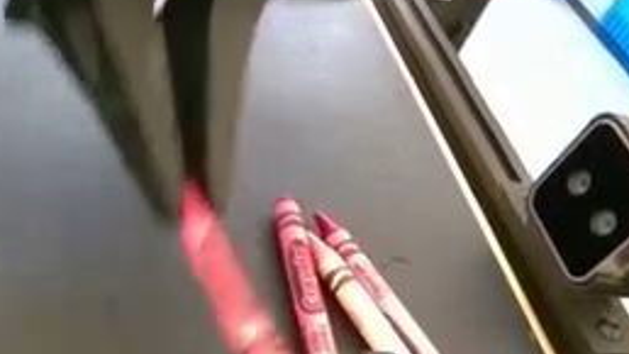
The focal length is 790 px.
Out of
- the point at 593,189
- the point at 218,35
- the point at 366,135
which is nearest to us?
the point at 218,35

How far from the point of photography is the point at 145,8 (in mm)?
197

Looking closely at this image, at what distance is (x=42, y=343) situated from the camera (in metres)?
0.199

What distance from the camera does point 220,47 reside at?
0.690ft

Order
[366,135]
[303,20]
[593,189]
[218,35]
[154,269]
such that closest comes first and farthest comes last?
[218,35] → [154,269] → [593,189] → [366,135] → [303,20]

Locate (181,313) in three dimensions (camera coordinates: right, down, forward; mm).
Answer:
(-39, 40, 224)

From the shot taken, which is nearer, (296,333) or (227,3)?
(227,3)

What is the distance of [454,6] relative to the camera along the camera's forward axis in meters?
0.742

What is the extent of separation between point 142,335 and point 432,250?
0.384ft

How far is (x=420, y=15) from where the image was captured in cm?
41.5

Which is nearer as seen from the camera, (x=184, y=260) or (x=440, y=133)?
(x=184, y=260)

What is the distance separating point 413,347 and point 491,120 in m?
0.158

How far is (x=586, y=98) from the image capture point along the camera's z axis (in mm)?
2382

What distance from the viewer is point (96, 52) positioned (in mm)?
199

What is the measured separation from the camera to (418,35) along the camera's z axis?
39.9 centimetres

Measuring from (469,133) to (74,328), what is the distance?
20.0cm

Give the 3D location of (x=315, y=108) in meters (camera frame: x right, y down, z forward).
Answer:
(-0.001, -0.027, 0.325)

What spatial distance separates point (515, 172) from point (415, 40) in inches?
3.52

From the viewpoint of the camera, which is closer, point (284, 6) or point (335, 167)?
point (335, 167)

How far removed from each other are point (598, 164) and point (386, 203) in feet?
0.232

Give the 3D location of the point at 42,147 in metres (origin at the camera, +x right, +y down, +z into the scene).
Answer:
(-0.089, -0.010, 0.252)

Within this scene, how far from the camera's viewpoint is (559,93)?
2.334m

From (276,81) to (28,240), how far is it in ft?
0.454
